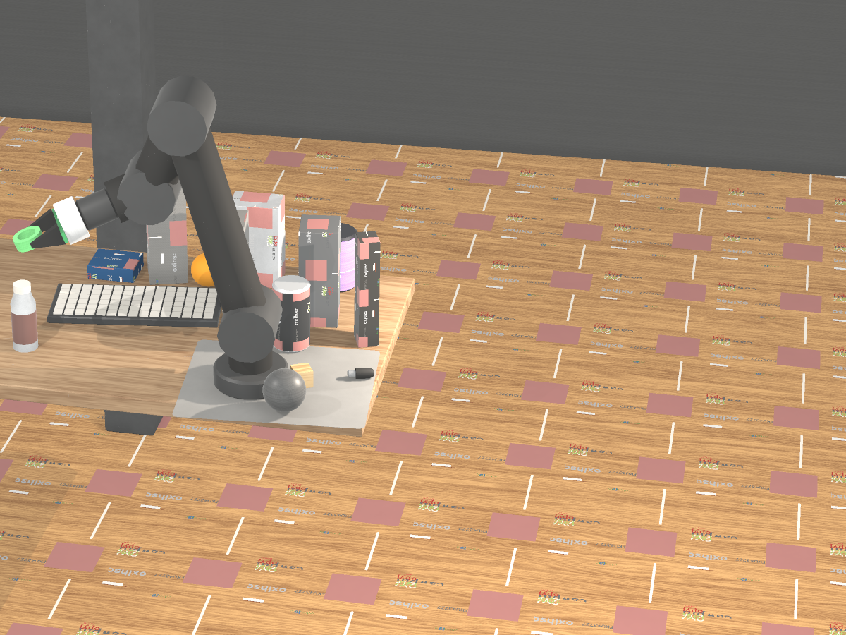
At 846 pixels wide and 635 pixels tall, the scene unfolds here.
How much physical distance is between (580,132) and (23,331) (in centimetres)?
314.2

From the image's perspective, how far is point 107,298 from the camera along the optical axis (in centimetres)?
414.3

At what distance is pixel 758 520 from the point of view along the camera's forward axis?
16.932 feet

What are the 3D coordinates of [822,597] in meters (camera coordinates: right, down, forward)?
(0.846, 0.593, 4.901)

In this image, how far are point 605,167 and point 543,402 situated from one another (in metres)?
1.408

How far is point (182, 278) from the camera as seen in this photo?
4235 mm

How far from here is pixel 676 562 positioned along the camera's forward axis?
197.02 inches

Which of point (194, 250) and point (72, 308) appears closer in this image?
point (72, 308)

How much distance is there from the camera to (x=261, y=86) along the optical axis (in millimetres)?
6894

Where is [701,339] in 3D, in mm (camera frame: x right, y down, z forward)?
(711, 55, 5903)

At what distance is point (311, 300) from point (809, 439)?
1814 mm

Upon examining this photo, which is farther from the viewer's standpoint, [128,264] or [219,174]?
[128,264]

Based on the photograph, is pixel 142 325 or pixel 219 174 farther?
pixel 142 325

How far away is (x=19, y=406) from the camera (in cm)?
551.8

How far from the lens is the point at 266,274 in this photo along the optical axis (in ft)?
13.843

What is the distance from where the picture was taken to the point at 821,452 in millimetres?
5425

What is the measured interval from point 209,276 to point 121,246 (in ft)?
3.398
